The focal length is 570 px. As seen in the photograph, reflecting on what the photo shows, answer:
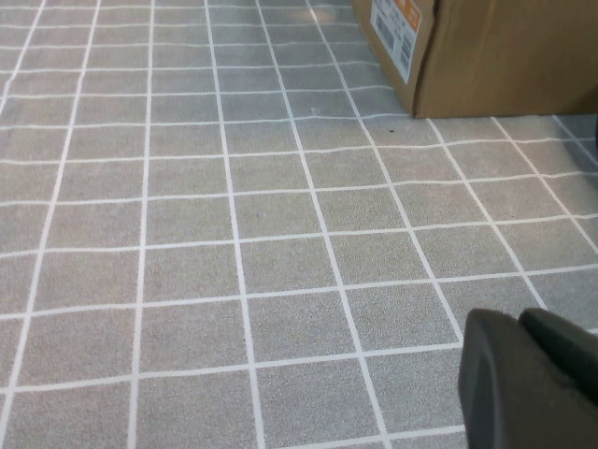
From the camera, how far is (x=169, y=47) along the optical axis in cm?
46.5

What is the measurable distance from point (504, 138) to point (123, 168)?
0.827ft

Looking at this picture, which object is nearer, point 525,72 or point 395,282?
point 395,282

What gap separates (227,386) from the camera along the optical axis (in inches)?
9.39

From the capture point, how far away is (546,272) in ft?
0.98

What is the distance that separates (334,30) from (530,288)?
31.4cm

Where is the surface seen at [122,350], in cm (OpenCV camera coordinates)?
(-7.6, 5.0, 24.9)

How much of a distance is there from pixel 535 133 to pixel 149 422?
318 millimetres

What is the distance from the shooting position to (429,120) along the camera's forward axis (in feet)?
1.32

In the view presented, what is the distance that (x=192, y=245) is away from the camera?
0.30m

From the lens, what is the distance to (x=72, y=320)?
0.26 metres

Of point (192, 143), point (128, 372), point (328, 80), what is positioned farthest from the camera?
point (328, 80)

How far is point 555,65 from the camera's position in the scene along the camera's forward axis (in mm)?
381

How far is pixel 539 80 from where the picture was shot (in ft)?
1.27

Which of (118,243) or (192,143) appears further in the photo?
(192,143)

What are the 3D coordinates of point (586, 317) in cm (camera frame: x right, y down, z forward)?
(14.1, 3.9, 27.7)

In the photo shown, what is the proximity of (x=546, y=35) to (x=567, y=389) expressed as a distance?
1.124 ft

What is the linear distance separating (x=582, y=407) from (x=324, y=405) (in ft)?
0.55

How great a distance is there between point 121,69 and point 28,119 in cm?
8.6

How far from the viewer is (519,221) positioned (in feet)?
1.07

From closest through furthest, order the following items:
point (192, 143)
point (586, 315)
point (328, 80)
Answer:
point (586, 315) → point (192, 143) → point (328, 80)

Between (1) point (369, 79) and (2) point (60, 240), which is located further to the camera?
(1) point (369, 79)

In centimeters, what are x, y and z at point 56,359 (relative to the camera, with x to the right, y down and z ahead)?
(-10.2, 5.2, 24.4)
